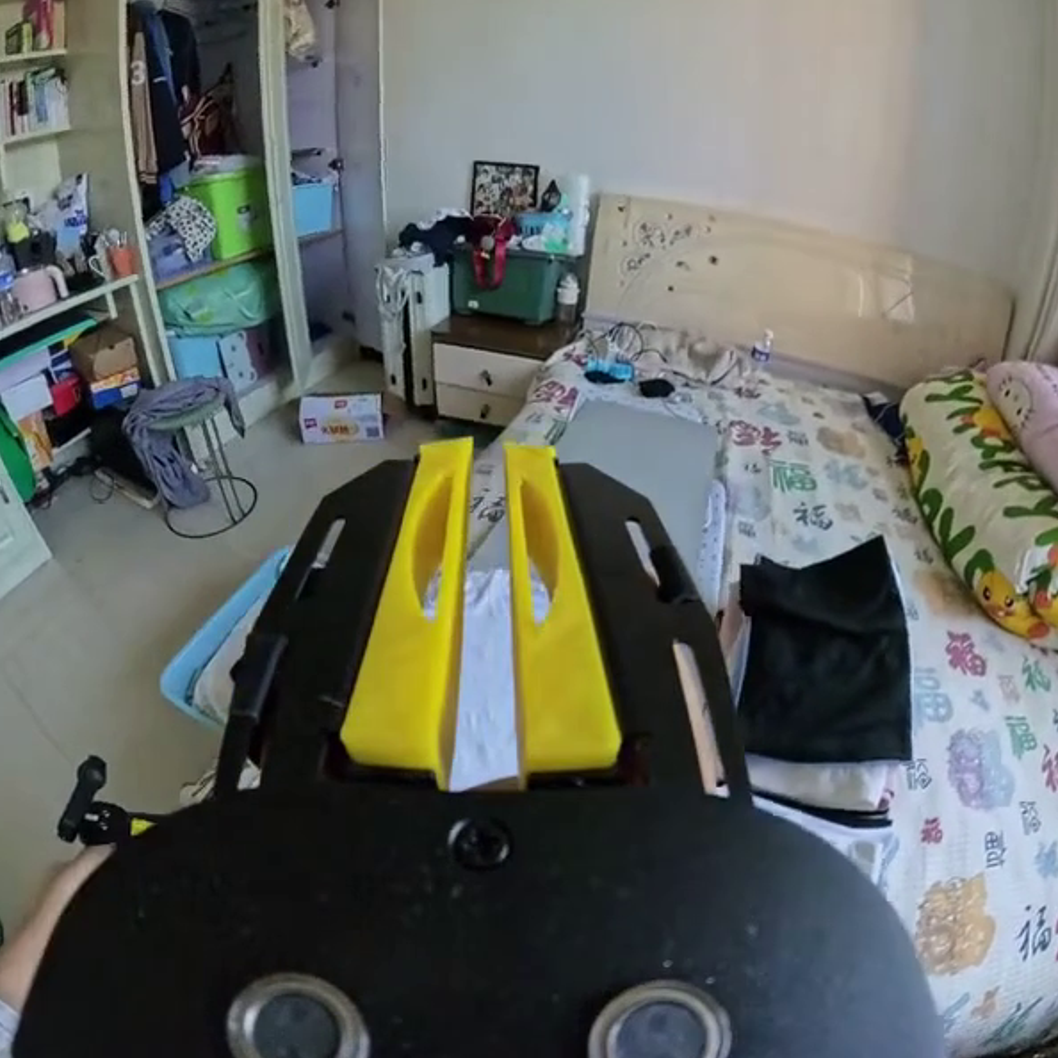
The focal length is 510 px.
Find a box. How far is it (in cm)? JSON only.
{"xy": [342, 419], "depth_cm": 331.1}
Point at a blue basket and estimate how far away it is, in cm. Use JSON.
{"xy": [182, 674], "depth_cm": 126.0}
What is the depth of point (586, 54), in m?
2.525
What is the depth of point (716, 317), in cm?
299.2
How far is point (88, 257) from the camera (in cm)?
226.9
